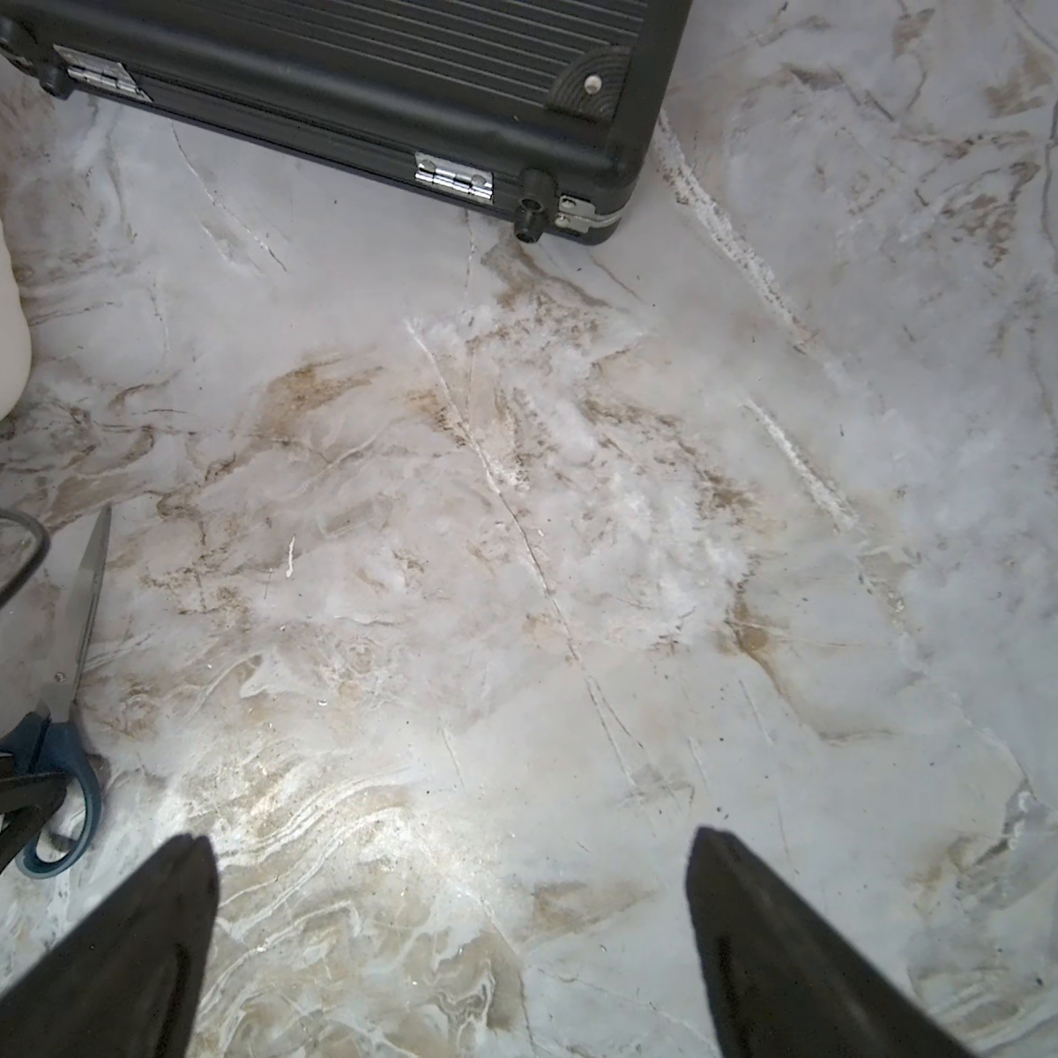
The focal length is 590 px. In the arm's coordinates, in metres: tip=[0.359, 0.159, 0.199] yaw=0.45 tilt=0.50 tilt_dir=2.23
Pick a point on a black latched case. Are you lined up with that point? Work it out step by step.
Black latched case: pixel (494, 104)
Where the gripper would land: (502, 651)
Error right in the picture ≈ -0.002 m
Error up in the picture ≈ 0.194 m
Picture right, in the arm's axes = (cos(yaw), sin(yaw)) = (cos(0.45), sin(0.45)) = (0.900, 0.435)
Picture up, in the arm's axes = (-sin(yaw), cos(yaw)) = (-0.435, 0.900)
Move = error right × picture right + error up × picture up = -0.002 × (0.900, 0.435) + 0.194 × (-0.435, 0.900) = (-0.086, 0.174) m
Goal = tip + move = (0.359, 0.159) + (-0.086, 0.174) = (0.273, 0.333) m
Distance to move = √((-0.086)² + 0.174²) = 0.194 m
Lined up (within 0.02 m)? 0.194 ≥ 0.02, so no
